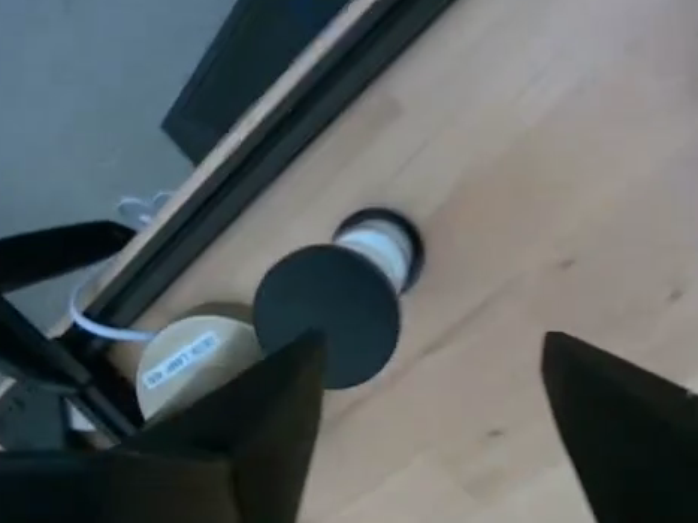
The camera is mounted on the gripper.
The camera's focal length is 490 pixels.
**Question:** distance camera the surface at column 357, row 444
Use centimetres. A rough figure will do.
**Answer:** Maybe 27 centimetres.

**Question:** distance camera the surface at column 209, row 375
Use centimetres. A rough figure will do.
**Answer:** Maybe 24 centimetres.

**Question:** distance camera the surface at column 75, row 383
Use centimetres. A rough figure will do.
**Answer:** Maybe 27 centimetres.

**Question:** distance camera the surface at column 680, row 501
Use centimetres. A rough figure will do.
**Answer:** Maybe 6 centimetres.

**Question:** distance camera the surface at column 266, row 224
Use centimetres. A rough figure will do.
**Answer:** Maybe 25 centimetres.

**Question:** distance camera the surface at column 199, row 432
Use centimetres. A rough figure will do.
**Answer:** Maybe 6 centimetres.

